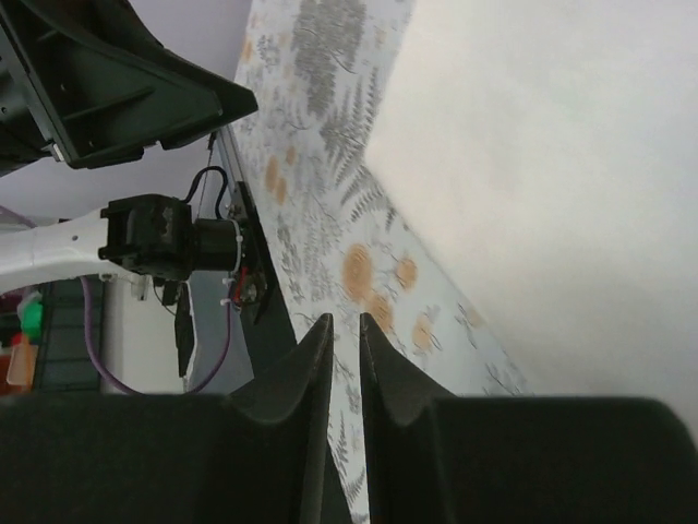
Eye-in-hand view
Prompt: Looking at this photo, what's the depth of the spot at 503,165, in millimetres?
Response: about 174 millimetres

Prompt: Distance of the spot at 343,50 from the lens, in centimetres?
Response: about 33.1 centimetres

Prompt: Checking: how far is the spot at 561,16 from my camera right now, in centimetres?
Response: about 15.5 centimetres

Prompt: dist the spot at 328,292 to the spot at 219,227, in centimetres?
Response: about 22.0 centimetres

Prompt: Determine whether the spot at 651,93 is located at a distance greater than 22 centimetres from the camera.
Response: no

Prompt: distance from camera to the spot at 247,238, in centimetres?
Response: about 50.4 centimetres

